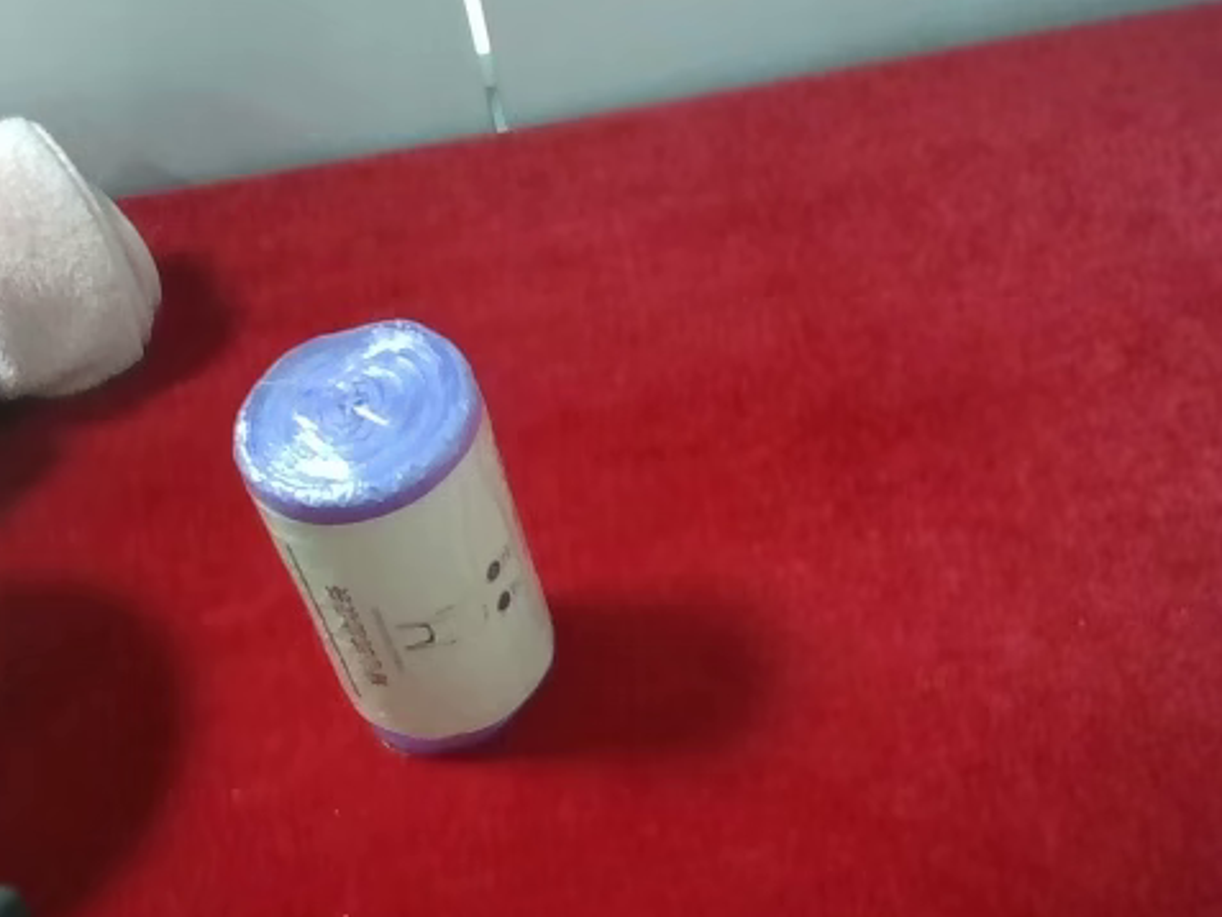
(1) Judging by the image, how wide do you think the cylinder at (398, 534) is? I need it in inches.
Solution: 2.4 in or so.
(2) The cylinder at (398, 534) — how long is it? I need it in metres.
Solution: Looks like 0.122 m.
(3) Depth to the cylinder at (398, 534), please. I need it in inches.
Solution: I'd say 15.1 in.
